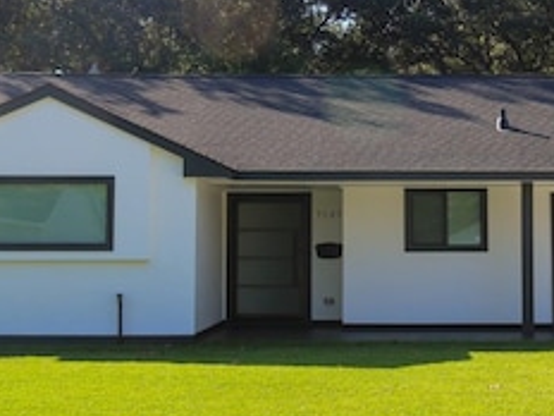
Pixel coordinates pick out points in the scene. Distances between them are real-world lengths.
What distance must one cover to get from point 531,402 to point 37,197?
27.5 ft

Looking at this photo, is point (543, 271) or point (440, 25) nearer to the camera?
point (543, 271)

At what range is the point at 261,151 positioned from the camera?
55.3 feet

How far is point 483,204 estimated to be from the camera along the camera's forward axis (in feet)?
54.7

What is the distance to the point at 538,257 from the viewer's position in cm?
1650

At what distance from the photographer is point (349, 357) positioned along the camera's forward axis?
1348cm

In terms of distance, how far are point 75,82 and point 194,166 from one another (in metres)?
6.21

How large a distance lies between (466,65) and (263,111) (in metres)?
17.8

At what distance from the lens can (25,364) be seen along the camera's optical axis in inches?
533

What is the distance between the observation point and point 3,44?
3131cm

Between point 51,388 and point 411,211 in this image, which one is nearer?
point 51,388

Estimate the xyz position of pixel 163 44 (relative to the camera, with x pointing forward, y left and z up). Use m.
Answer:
(32.01, 3.15, 4.60)

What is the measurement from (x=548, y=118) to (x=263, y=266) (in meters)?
5.15

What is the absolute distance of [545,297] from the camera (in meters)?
16.5

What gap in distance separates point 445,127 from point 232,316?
14.8ft

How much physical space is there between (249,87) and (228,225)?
350 centimetres

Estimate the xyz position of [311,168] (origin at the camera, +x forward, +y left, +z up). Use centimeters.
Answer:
(1614, -50, 57)

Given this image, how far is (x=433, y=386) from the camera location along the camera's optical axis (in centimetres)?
1105

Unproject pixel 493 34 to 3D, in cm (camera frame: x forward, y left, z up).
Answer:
(3420, -668, 537)

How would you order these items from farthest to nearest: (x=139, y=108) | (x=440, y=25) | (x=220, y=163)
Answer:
(x=440, y=25), (x=139, y=108), (x=220, y=163)

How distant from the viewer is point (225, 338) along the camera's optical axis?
53.1ft

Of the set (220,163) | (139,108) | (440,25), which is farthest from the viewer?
(440,25)

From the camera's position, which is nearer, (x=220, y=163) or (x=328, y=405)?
(x=328, y=405)
